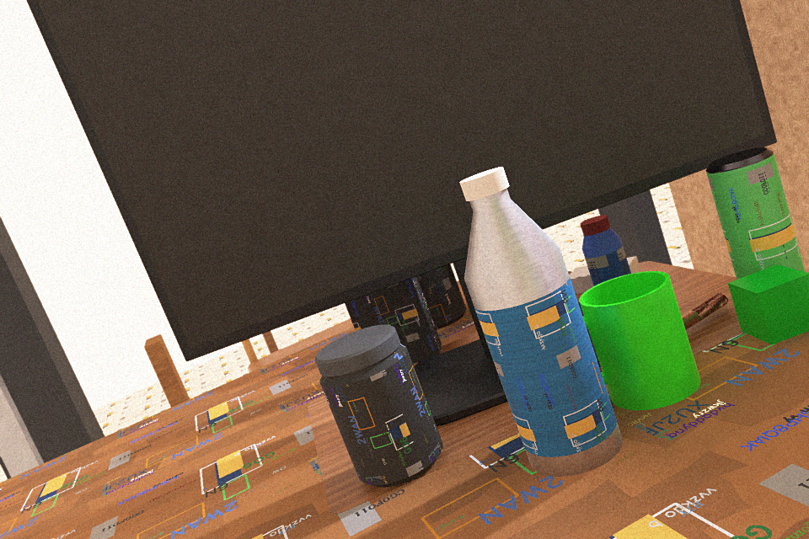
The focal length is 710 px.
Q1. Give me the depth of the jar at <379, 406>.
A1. 530 millimetres

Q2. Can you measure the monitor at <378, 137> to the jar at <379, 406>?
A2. 257 millimetres

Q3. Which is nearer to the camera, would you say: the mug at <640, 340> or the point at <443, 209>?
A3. The mug at <640, 340>

